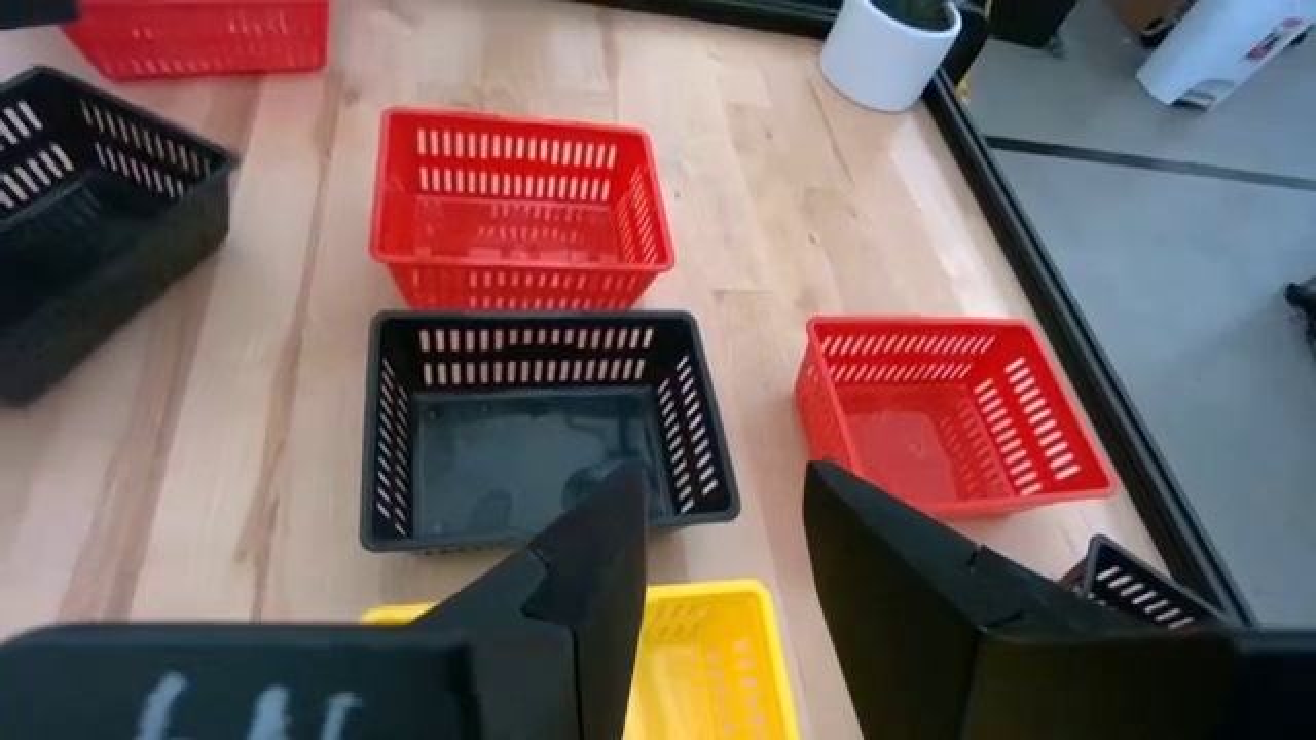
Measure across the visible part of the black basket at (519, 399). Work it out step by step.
Actual size ≈ 15.3 cm
Edge pixels: (367, 431), (722, 431)
Size in the image = 722 - 367 = 355 px
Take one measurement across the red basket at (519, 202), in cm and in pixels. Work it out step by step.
Actual size ≈ 15.0 cm
Edge pixels: (374, 205), (665, 223)
Size in the image = √((665 - 374)² + (223 - 205)²) = 292 px
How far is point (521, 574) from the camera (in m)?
0.067
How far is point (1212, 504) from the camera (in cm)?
157.4
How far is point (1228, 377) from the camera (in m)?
1.844
